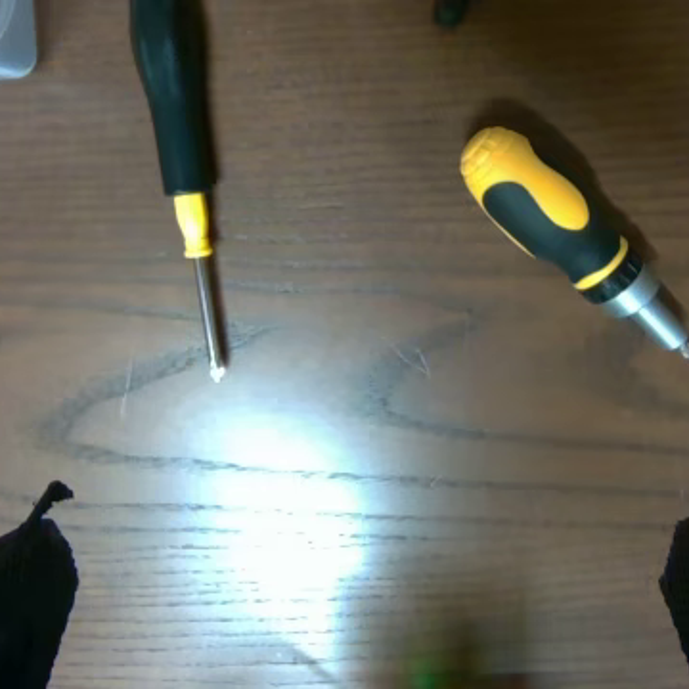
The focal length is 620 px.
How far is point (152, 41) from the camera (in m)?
0.214
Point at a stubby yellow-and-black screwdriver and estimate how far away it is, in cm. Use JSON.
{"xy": [529, 198], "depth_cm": 20.9}
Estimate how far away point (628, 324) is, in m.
0.247
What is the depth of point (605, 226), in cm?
21.8
